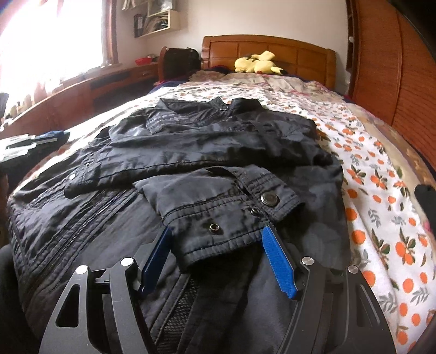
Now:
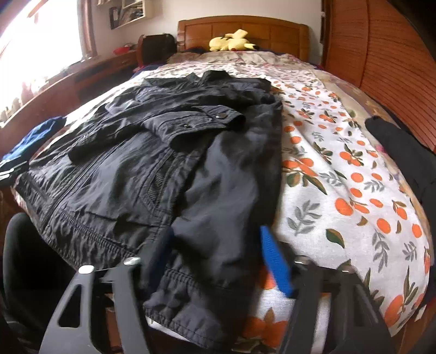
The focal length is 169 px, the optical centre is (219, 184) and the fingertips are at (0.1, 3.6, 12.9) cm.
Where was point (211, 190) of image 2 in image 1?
out of view
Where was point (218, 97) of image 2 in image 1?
[257, 151]
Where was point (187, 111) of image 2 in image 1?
[213, 176]
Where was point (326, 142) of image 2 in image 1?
[382, 227]
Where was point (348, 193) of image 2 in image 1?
[398, 316]
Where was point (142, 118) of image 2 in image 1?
[148, 164]
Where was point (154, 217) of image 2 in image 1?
out of view
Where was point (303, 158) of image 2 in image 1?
[365, 272]
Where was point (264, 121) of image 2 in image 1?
[327, 209]
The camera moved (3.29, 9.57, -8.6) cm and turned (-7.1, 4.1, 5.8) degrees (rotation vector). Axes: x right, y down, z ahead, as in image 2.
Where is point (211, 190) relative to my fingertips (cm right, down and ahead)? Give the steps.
Same point in image 1: out of view, so can't triangulate
Depth by eye ≈ 15.1 cm
Right of the camera = (x - centre x) * depth / focal length = (211 - 219) * 15.1 / 169 = -0.7 cm
Down from the camera = (y - centre y) * depth / focal length = (190 - 184) * 15.1 / 169 = 0.5 cm
From the fingertips = (right, down, depth) - fingertips = (-0.7, 0.5, 15.1) - (0.1, 3.6, 12.9) = (-0.8, -3.1, 2.2) cm
Is that point where the fingertips would close? no
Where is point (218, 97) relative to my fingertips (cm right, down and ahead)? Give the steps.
Same point in image 1: (257, 151)
Lens distortion: too large to triangulate
Depth by eye ≈ 29.8 cm
Right of the camera ≈ -0.1 cm
Down from the camera ≈ -17.2 cm
From the fingertips = (right, down, depth) - fingertips = (-0.1, -17.2, 29.8) - (0.1, 3.6, 12.9) = (-0.2, -20.8, 16.9) cm
Is that point where the fingertips would close? no
